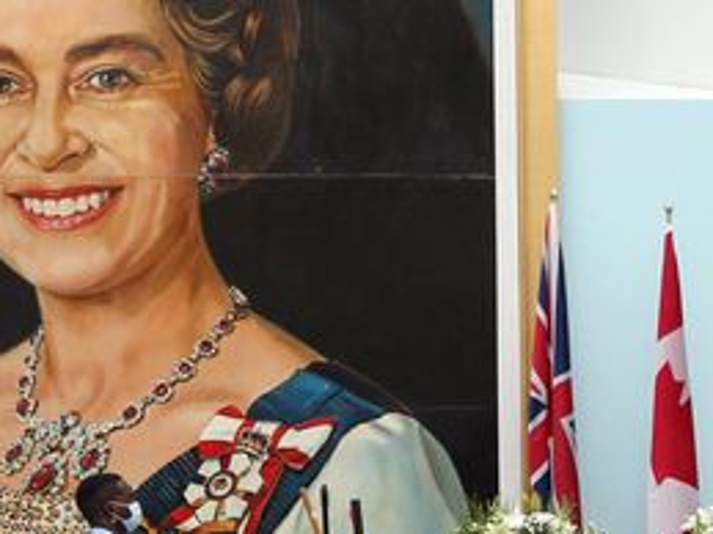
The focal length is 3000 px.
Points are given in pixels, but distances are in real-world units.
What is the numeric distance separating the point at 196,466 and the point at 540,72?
8.52 feet

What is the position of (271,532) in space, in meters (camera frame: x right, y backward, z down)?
(-0.41, -14.57, 1.29)

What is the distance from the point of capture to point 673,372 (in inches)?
582

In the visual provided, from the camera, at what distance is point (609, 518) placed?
1514 centimetres

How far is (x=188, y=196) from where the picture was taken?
48.7ft

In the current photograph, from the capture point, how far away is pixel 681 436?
14.7 m

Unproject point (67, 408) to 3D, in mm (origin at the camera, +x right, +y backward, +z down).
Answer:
(-1416, -14681, 697)

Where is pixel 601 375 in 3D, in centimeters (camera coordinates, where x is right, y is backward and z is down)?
(123, -1526, 55)

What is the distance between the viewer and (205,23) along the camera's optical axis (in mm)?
14917

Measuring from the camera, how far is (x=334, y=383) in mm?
14814

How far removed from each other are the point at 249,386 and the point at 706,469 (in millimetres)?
2364

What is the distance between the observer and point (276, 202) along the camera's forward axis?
1491 cm

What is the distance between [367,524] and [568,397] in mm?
1163

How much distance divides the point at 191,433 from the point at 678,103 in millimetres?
3021

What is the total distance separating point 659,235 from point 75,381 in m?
3.04

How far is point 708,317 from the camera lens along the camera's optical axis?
15.3m

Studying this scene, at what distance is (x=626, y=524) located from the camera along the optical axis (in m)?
15.1

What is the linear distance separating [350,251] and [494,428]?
112cm
